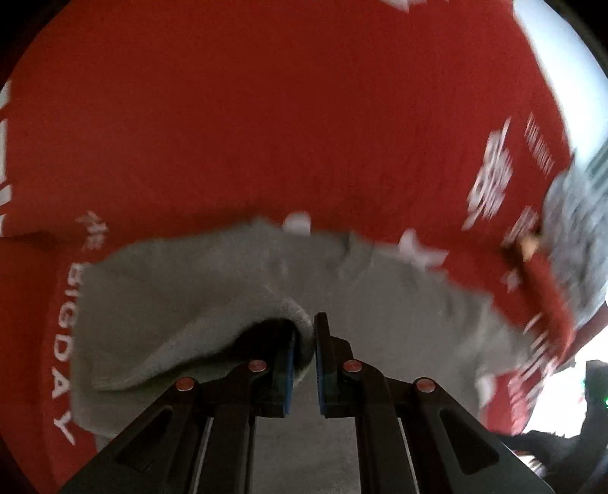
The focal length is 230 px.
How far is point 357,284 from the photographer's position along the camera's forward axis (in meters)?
0.272

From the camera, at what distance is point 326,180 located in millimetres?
238

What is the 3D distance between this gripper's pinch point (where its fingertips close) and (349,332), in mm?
116

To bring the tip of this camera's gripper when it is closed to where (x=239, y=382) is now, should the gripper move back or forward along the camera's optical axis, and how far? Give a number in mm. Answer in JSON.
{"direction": "back", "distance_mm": 62}

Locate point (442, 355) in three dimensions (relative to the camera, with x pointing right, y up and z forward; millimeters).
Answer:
(175, -124, 241)

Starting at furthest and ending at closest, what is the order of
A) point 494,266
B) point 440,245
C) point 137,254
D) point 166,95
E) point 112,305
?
point 494,266 > point 440,245 > point 137,254 > point 112,305 > point 166,95

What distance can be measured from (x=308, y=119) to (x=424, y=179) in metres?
0.176

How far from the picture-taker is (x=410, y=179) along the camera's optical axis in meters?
0.261

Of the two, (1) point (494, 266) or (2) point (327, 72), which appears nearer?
(2) point (327, 72)

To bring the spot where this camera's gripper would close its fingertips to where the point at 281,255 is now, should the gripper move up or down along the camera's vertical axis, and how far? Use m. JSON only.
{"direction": "up", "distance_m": 0.037}

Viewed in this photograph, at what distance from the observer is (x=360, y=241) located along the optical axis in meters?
0.314

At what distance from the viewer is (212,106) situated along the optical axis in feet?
0.486

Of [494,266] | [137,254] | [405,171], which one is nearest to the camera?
[137,254]

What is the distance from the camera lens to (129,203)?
18.8 centimetres

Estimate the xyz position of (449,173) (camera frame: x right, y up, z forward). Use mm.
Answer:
(203, 117, 268)

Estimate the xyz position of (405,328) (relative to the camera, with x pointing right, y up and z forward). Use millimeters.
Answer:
(120, -85, 253)

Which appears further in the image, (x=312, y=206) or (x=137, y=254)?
(x=312, y=206)

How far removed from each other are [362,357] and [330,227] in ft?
0.542

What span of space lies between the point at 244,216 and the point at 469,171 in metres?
0.327

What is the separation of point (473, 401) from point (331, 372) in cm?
28.9

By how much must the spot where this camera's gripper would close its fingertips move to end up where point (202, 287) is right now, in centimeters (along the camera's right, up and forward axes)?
(-9.4, 0.7, 7.3)

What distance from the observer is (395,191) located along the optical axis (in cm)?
27.2

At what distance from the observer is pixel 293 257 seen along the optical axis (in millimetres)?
266

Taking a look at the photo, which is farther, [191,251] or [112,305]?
[191,251]

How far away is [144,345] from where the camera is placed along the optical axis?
0.152 meters

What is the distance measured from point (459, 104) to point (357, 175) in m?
0.171

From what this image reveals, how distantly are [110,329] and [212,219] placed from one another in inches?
6.25
